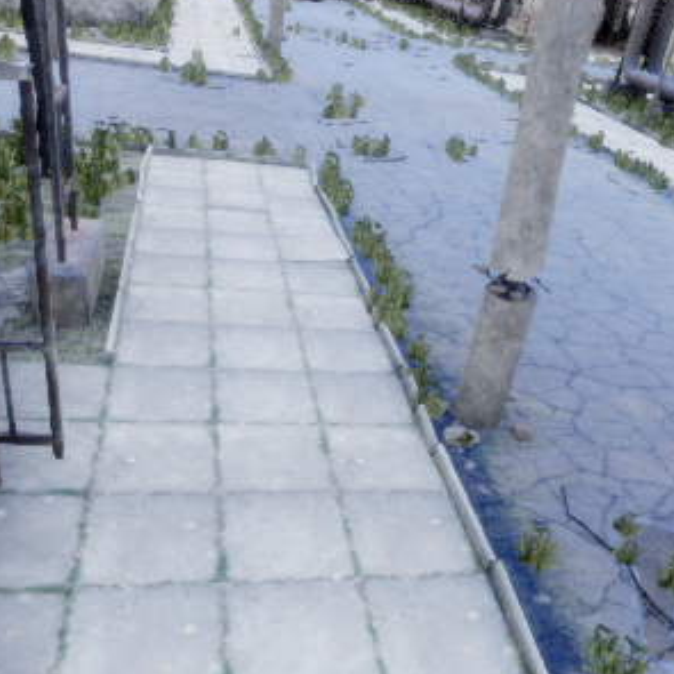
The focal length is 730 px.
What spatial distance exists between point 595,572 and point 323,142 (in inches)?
519

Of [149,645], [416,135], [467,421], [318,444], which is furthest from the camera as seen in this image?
[416,135]

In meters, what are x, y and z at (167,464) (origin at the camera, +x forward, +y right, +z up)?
(6.18, -1.43, -1.11)

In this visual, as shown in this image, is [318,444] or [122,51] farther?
[122,51]

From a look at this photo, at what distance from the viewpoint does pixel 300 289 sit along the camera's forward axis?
9764 mm

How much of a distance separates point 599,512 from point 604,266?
692 centimetres

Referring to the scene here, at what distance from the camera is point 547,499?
6.43 metres

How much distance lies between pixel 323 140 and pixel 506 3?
32.2 m

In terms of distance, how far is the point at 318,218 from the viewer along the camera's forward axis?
12.4 m

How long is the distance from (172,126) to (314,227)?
611 centimetres

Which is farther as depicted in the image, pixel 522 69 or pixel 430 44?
pixel 430 44

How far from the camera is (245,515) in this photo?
574 centimetres

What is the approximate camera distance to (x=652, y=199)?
1665 centimetres

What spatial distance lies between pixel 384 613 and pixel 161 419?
2.88 metres

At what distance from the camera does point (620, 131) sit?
78.6 ft

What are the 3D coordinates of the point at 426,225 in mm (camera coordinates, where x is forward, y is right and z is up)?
(12846, 1553, 1875)

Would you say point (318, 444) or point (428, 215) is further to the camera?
point (428, 215)

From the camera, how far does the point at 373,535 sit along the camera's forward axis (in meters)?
5.71

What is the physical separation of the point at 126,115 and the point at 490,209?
8.29m

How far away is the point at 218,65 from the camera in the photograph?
79.1 feet

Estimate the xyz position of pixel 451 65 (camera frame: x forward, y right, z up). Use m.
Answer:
(32.49, 4.94, 11.47)

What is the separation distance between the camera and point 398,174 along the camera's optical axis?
15508 millimetres

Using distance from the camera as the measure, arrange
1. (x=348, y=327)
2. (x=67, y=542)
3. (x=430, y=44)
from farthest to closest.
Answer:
1. (x=430, y=44)
2. (x=348, y=327)
3. (x=67, y=542)
